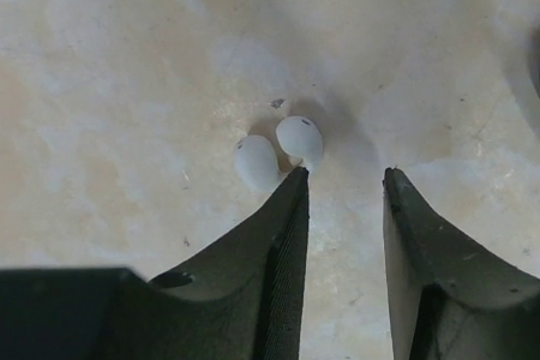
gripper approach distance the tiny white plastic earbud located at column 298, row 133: 1.9 cm
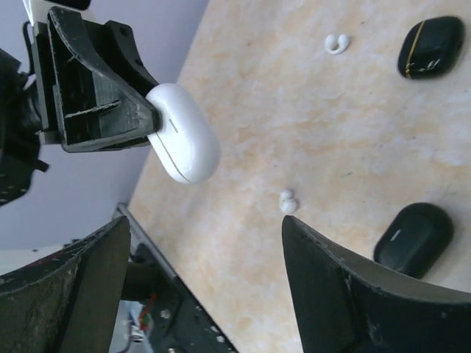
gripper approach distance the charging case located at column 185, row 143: 5.2 cm
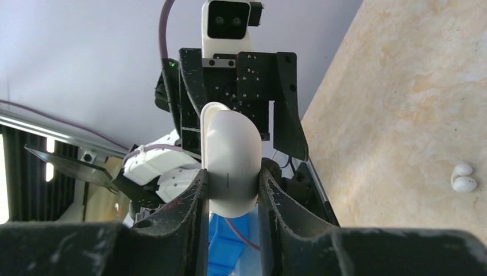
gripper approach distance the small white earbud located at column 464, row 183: 3.8 cm
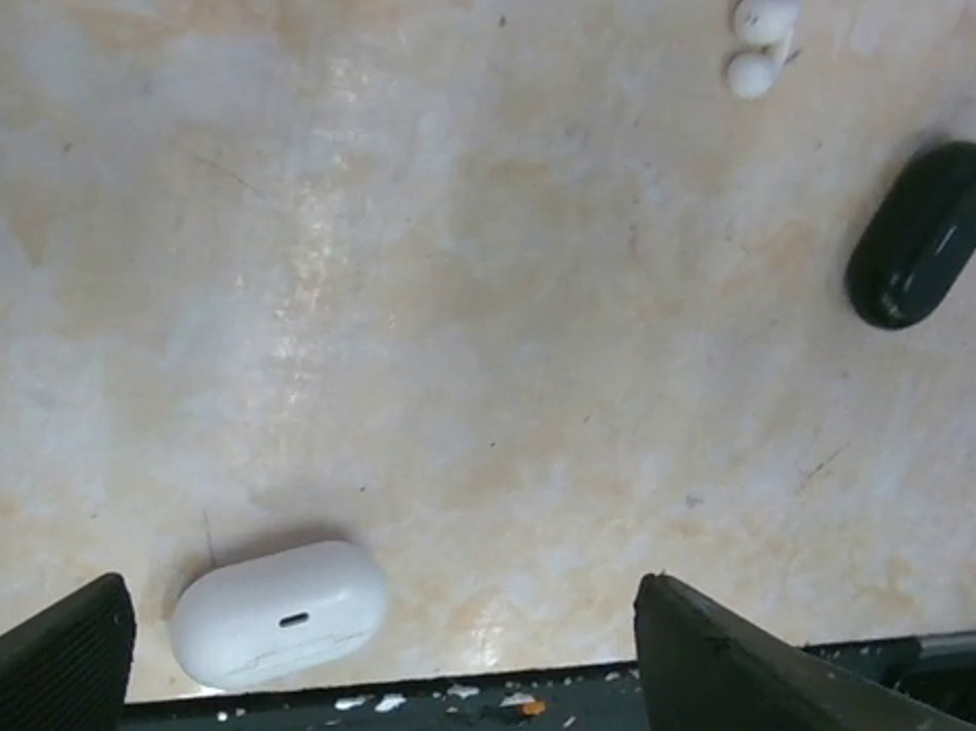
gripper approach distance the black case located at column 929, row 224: 18.0 cm
